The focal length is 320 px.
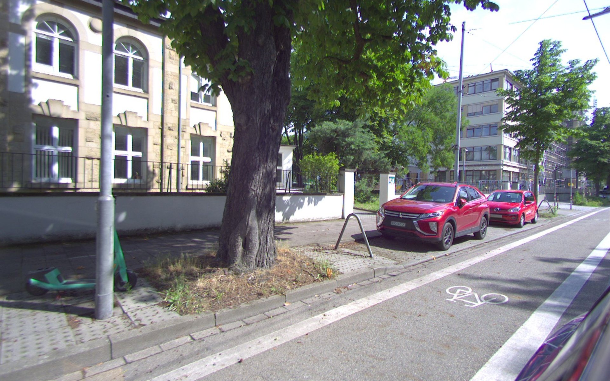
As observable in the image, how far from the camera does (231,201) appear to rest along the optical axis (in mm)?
4771

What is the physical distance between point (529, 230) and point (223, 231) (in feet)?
38.8

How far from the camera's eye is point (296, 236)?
8.34 m

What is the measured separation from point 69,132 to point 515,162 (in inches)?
2622

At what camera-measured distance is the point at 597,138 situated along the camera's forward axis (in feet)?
120

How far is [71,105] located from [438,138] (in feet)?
109

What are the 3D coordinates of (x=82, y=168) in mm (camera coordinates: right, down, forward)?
(-8152, -654, 11772)

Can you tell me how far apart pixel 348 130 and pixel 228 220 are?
17645mm

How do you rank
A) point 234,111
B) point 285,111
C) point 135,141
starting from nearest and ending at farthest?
point 234,111
point 285,111
point 135,141

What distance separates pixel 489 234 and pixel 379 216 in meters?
4.51

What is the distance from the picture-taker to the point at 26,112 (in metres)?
10.7

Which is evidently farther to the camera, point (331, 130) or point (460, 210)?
point (331, 130)

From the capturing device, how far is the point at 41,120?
11.5 meters

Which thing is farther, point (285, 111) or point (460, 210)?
point (460, 210)

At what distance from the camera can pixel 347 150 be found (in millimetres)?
19961

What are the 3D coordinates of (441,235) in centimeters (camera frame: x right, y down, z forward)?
(334, 111, 749)

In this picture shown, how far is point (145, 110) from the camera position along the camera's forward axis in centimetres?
1324

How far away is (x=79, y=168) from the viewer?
38.4 feet

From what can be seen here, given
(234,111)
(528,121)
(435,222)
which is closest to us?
(234,111)

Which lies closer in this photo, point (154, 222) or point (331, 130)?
point (154, 222)

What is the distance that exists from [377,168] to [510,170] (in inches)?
1943

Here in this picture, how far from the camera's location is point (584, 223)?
1386 centimetres

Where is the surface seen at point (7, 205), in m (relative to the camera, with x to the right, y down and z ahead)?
(-5.56, 0.34, 5.97)
